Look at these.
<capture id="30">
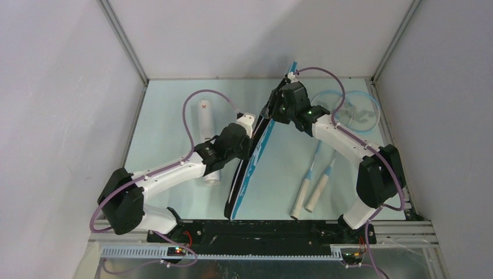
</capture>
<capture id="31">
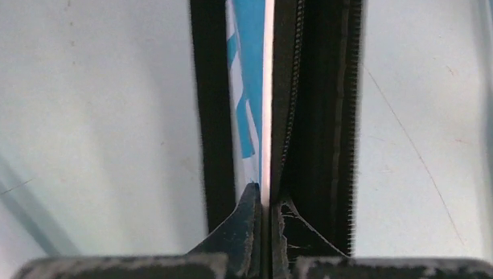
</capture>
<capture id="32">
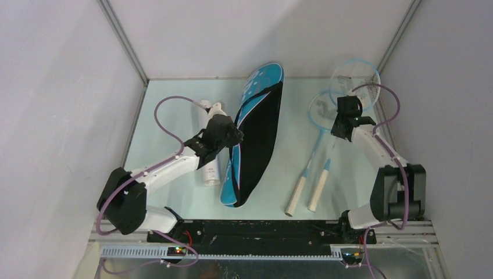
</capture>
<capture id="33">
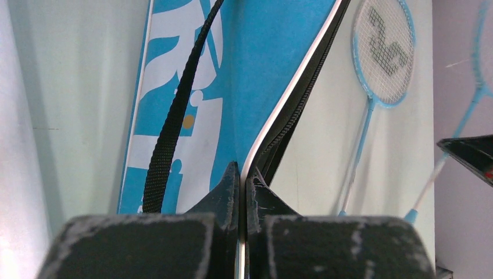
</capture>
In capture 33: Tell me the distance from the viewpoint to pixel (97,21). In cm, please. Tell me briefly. Depth: 22.9 cm.
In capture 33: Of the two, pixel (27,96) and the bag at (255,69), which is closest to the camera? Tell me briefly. the bag at (255,69)
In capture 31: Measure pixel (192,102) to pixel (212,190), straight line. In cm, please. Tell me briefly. roughly 7.1 cm
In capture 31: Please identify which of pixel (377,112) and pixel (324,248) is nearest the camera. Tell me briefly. Pixel (324,248), by the look of it.
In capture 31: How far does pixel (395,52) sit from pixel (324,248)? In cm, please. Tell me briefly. About 25.8 cm apart.
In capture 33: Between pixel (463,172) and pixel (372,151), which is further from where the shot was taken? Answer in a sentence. My answer is pixel (463,172).
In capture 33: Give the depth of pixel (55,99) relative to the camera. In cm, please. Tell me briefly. 21.1 cm, roughly.
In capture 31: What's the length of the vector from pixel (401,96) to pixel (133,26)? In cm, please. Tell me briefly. roughly 22.7 cm
